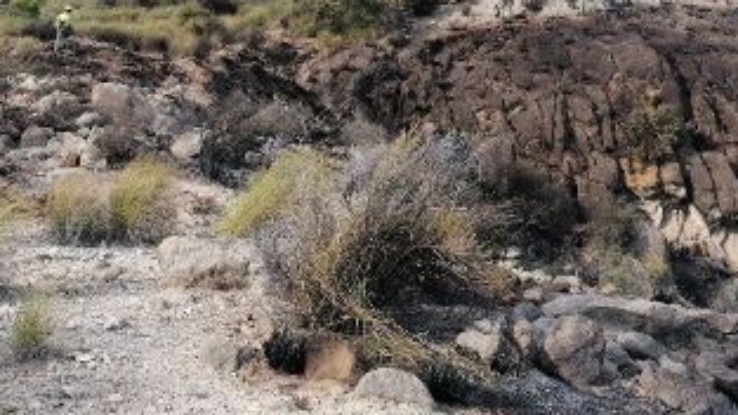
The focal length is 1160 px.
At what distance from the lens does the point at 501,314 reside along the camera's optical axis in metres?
8.45

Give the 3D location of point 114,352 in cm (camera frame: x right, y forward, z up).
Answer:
(-152, 685, -86)

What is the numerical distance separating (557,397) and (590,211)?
10.1m

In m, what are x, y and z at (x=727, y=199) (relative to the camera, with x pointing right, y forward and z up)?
(5.55, 18.50, 0.15)

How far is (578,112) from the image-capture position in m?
19.1

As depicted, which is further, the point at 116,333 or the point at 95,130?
the point at 95,130

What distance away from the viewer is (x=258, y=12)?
22.2 m

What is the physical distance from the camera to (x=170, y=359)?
6861mm

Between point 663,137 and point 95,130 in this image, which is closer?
point 95,130

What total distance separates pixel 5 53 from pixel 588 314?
442 inches

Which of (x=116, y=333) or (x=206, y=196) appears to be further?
(x=206, y=196)

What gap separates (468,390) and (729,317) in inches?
159

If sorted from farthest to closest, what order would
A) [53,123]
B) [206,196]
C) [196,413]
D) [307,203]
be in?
1. [53,123]
2. [206,196]
3. [307,203]
4. [196,413]

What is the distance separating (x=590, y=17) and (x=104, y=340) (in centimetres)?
1741

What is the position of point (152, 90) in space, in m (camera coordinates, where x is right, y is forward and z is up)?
(-3.13, 16.44, 1.68)

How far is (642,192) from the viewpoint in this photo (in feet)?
60.3

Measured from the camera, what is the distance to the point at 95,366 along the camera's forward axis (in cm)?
657

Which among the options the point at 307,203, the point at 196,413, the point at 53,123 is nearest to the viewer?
the point at 196,413

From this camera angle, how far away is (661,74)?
2012 cm

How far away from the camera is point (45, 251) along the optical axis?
904 cm

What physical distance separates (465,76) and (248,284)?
12277 mm

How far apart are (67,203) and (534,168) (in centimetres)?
918

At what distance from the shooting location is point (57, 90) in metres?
15.2
